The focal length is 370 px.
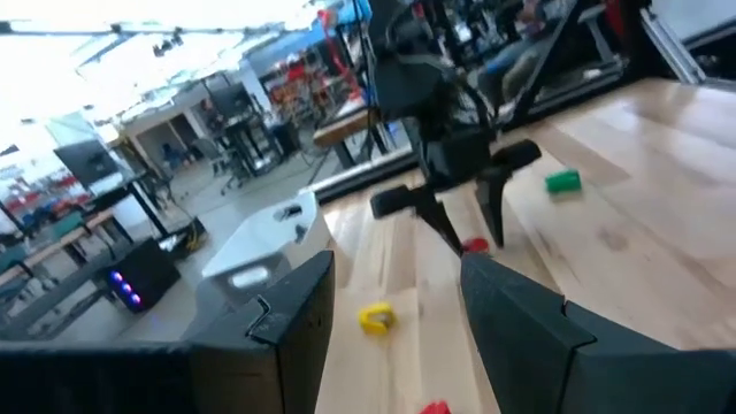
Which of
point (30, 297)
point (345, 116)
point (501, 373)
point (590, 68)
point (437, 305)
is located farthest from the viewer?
point (30, 297)

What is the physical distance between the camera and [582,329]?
0.063m

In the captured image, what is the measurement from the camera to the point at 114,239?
11.294 feet

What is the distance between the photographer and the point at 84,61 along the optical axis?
3957 mm

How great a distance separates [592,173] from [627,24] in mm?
345

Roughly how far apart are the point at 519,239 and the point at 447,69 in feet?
0.662

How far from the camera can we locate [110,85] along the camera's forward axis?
13.758 feet

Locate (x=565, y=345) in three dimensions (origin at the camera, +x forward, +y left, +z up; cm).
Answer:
(6.1, -3.2, -2.2)

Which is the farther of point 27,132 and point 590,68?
point 27,132

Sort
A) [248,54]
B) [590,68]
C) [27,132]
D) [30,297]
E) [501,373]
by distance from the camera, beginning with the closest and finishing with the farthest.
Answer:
[501,373] → [590,68] → [30,297] → [27,132] → [248,54]

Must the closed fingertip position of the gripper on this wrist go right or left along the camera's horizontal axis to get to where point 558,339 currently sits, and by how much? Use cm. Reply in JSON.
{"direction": "right", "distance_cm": 2.1}

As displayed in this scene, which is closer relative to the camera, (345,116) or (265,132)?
(345,116)

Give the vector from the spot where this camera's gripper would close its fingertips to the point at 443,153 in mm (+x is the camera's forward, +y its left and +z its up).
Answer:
(252, -60, 75)

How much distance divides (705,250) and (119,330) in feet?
12.362

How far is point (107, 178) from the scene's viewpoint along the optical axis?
352.4cm

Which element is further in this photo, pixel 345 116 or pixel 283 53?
pixel 283 53

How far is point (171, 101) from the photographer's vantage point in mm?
4685

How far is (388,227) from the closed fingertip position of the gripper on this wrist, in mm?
485

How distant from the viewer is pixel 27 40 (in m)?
3.496

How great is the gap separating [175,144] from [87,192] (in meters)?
1.546

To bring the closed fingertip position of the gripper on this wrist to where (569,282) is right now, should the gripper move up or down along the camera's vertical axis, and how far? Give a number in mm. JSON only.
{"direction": "down", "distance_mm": 45}

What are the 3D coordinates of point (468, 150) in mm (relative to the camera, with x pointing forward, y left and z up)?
(361, -95, 59)

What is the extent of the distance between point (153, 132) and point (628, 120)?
5151mm

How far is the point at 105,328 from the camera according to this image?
10.584 ft

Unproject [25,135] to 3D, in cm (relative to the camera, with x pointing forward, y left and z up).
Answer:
(338.4, 316.6, 69.7)

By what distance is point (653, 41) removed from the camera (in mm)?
605

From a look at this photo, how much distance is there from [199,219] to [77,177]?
5.310 ft
